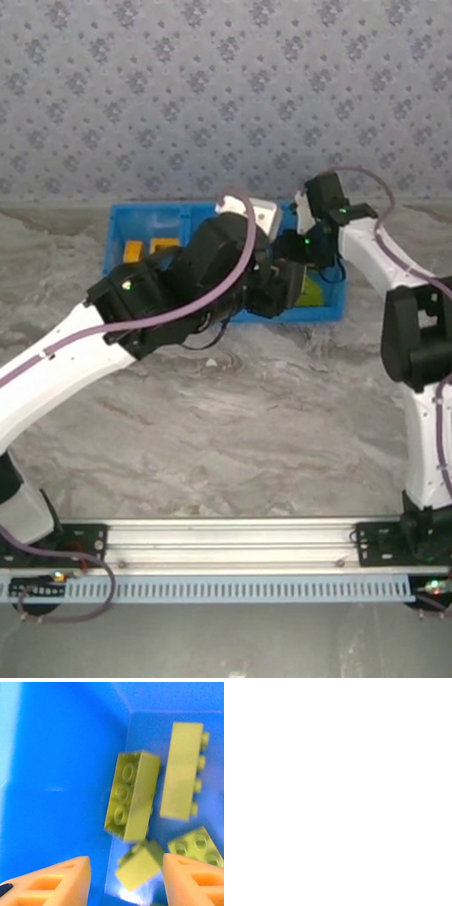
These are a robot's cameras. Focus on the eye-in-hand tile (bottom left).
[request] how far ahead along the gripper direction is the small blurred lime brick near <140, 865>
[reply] roughly 2.5 centimetres
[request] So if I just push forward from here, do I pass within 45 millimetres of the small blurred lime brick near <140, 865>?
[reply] yes
